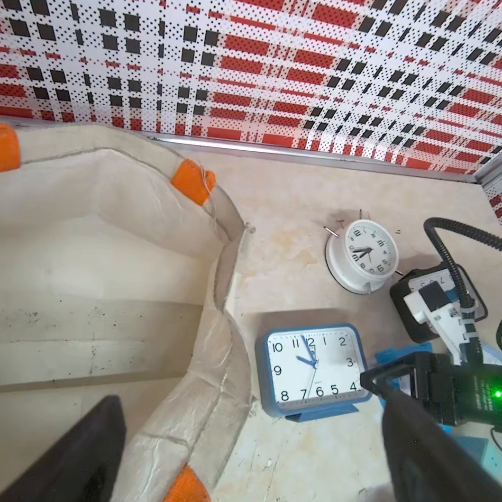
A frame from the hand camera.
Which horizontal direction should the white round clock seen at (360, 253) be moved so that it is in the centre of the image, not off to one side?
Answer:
left
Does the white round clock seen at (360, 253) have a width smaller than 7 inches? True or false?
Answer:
True.
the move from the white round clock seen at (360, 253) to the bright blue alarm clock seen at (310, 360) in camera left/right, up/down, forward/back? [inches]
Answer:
left by 3.9, then down by 5.0, then back by 3.8
